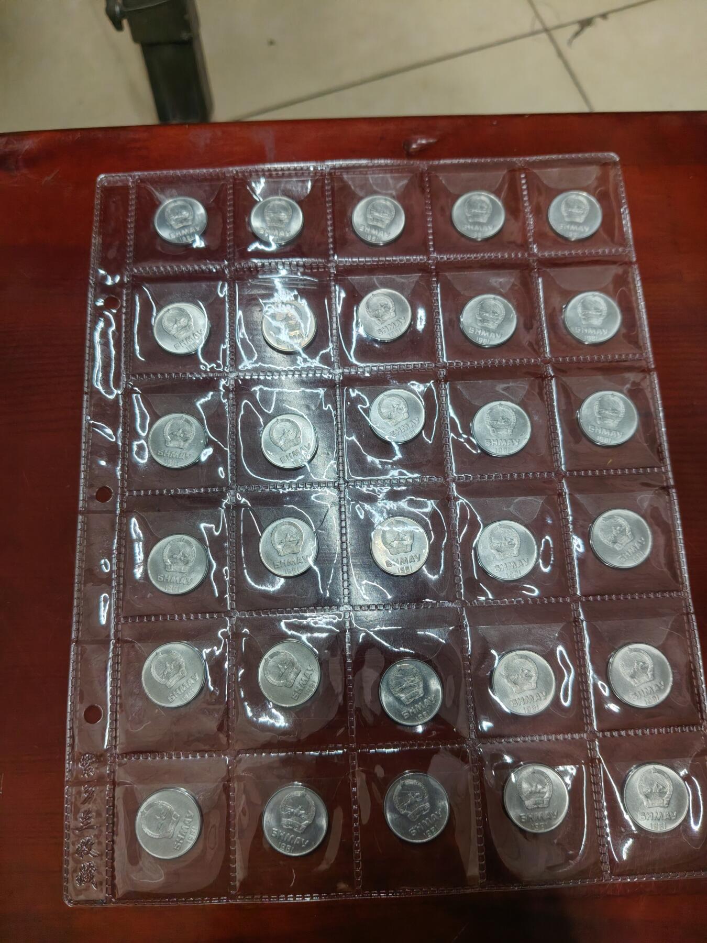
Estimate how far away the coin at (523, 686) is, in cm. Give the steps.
Edges: (523, 649), (523, 715)
True size ≈ 2.1 cm
Apparent size = 715 - 649 = 66 px
Focal length ≈ 710 px
Depth = focal length * true size / apparent size = 710 * 2.1 / 66 = 22.6 cm
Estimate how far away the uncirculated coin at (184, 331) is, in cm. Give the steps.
Edges: (153, 328), (209, 328)
True size ≈ 2.0 cm
Apparent size = 209 - 153 = 56 px
Depth = focal length * true size / apparent size = 710 * 2.0 / 56 = 25.4 cm
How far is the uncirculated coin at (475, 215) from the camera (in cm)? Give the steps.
Edges: (451, 215), (505, 215)
True size ≈ 2.0 cm
Apparent size = 505 - 451 = 54 px
Depth = focal length * true size / apparent size = 710 * 2.0 / 54 = 26.3 cm
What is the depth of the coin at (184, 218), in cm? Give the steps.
Edges: (153, 221), (207, 221)
True size ≈ 2.0 cm
Apparent size = 207 - 153 = 54 px
Depth = focal length * true size / apparent size = 710 * 2.0 / 54 = 26.3 cm
